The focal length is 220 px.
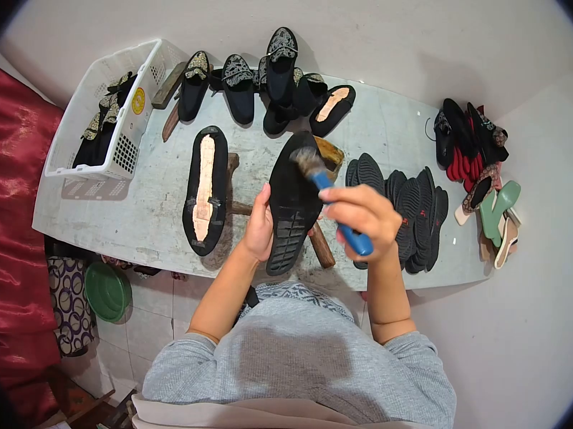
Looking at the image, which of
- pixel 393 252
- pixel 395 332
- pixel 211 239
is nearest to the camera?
pixel 393 252

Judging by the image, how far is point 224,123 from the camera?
58.0 cm

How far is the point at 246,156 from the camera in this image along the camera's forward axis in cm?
57.1

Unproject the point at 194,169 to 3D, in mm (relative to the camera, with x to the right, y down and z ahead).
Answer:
(-167, -80, 369)

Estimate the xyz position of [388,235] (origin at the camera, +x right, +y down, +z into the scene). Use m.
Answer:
(0.097, 0.020, 0.192)

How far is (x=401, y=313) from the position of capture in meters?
0.292

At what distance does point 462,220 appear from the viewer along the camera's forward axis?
59.2 centimetres

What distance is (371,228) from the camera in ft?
0.603

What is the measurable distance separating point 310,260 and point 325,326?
26.7cm

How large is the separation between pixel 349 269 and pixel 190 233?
1.283 feet

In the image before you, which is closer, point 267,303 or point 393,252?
point 393,252

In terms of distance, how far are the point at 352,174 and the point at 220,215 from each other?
355 millimetres

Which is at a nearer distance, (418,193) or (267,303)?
(267,303)

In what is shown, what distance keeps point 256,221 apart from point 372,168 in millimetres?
388

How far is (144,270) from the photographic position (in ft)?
3.583

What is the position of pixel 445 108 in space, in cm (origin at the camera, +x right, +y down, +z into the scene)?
(60.0, -40.1, 59.9)

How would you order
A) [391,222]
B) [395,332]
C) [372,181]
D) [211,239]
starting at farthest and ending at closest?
[372,181]
[211,239]
[395,332]
[391,222]

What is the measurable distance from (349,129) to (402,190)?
0.240 meters

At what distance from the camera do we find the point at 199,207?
0.374 m

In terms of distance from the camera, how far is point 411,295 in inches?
38.62

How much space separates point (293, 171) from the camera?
0.288 meters

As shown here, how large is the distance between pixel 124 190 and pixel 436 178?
3.212 ft

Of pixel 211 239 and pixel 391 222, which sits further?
pixel 211 239
